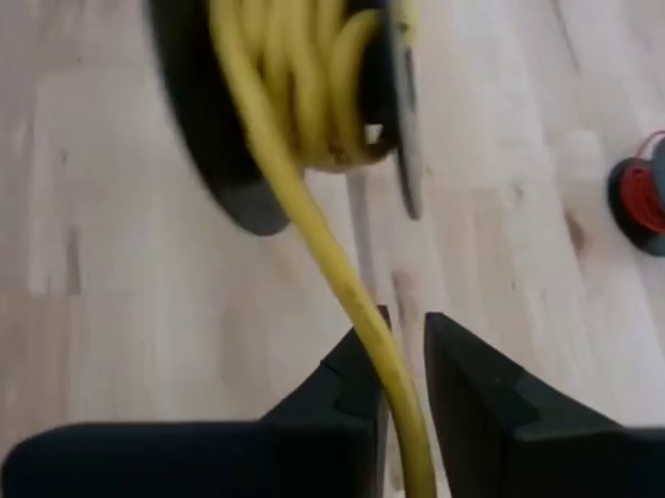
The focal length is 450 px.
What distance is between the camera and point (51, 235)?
0.608ft

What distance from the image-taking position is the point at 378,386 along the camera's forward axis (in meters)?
0.07

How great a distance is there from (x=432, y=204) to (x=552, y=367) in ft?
0.34

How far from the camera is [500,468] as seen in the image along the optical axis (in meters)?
0.06

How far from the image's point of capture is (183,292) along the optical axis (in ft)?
0.63

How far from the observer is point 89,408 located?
17.1cm

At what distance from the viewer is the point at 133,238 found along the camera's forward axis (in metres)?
0.19

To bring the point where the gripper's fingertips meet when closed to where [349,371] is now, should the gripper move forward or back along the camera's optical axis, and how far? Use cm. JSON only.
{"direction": "back", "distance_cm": 3.6}

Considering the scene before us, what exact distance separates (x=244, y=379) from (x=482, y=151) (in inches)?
6.93

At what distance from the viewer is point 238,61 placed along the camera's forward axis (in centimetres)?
7.3

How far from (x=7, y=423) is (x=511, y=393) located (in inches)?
6.97

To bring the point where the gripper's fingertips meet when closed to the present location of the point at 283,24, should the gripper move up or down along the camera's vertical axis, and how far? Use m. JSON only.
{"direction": "up", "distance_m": 0.056}

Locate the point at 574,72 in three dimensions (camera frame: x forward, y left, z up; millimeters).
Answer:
(290, -164, 120)

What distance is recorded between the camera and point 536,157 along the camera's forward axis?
260 millimetres

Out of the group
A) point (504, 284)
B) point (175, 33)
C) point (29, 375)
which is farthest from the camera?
point (504, 284)

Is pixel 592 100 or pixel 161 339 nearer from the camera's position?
pixel 161 339

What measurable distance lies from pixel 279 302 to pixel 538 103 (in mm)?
206

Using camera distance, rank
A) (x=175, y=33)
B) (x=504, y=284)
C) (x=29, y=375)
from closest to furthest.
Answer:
(x=175, y=33) < (x=29, y=375) < (x=504, y=284)

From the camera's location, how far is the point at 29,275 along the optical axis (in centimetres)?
18.0

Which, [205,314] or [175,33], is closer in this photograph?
[175,33]

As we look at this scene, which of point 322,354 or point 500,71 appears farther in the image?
point 500,71

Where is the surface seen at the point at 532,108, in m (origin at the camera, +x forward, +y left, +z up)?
(0.271, -0.125, 0.088)

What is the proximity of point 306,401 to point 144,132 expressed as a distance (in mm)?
181

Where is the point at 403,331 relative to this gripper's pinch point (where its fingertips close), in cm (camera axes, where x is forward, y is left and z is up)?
(10.1, -1.5, -2.0)

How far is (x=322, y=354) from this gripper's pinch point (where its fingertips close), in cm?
9.6

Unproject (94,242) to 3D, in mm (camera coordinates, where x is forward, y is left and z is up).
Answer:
(189, 96, 2)

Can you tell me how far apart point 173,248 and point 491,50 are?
0.735ft
